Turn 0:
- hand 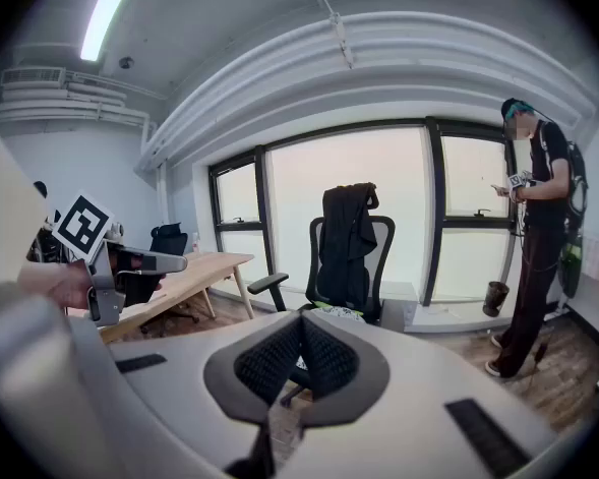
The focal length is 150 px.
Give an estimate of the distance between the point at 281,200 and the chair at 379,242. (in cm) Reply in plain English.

It's about 116 cm.

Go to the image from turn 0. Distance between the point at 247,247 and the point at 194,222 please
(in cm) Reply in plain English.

Straight line: 81 cm.

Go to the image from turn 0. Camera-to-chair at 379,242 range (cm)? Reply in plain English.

I'd estimate 77 cm.

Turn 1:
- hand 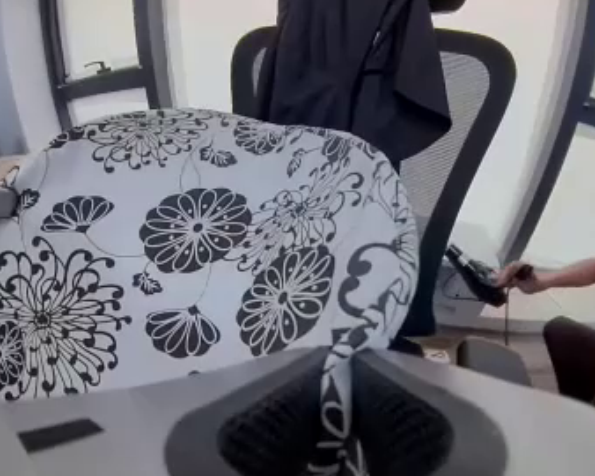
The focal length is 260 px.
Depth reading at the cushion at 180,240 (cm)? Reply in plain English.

Maybe 18 cm.

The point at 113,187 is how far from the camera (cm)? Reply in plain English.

Roughly 21 cm.

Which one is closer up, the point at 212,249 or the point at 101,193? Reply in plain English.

That would be the point at 212,249.

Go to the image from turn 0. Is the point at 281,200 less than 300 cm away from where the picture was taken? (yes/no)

yes

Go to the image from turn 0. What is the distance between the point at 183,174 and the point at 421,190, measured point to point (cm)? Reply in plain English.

Looks like 280 cm.

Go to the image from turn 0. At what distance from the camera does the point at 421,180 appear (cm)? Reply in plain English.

The depth is 105 cm.

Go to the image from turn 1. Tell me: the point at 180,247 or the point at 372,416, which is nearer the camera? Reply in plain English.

That would be the point at 372,416.

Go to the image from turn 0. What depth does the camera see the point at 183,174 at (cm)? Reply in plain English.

The camera is 176 cm from the point at 183,174.

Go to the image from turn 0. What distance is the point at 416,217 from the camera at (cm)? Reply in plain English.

I'd say 113 cm.

